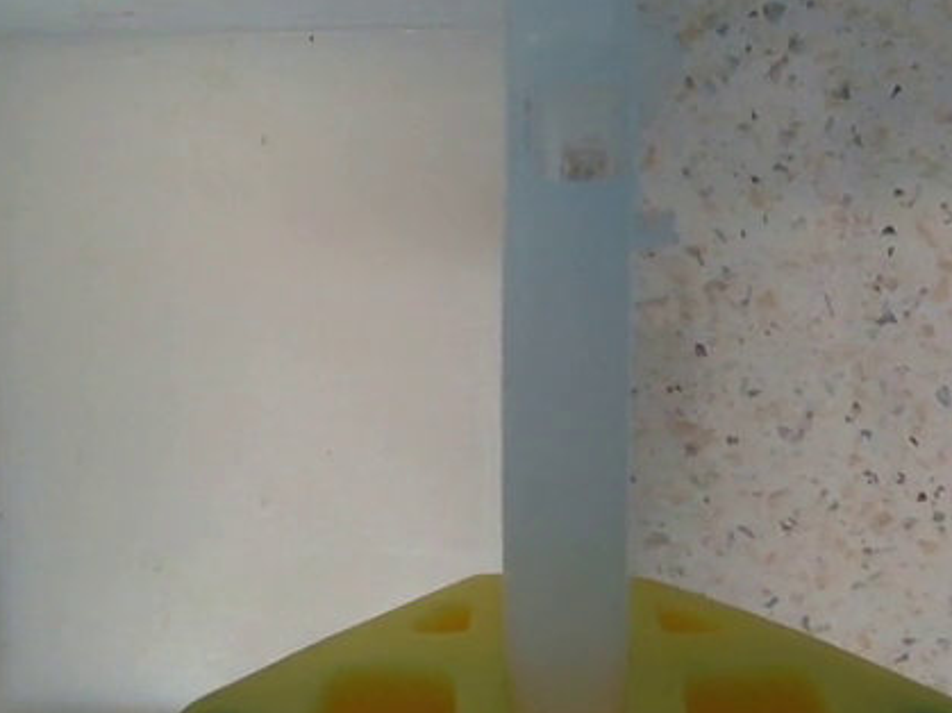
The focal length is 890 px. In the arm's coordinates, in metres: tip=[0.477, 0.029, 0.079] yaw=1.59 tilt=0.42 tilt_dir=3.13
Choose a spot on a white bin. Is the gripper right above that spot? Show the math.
White bin: at (191, 12)
Going straight down, the gripper lands at: (568, 623)
Gap right in the picture ~ -0.059 m
Gap up in the picture ~ 0.078 m
Picture right, in the arm's axes = (cos(yaw), sin(yaw)) = (cos(1.59), sin(1.59)) = (-0.019, 1.000)
Picture up, in the arm's axes = (-sin(yaw), cos(yaw)) = (-1.000, -0.019)
Move = gap right * picture right + gap up * picture up = -0.059 * (-0.019, 1.000) + 0.078 * (-1.000, -0.019) = (-0.077, -0.060) m
Goal = tip + move = (0.477, 0.029) + (-0.077, -0.060) = (0.400, -0.031) m
Length of the move = sqrt((-0.077)**2 + (-0.060)**2) = 0.098 m
Lined up (within 0.02 m)? 0.098 >= 0.02, so no
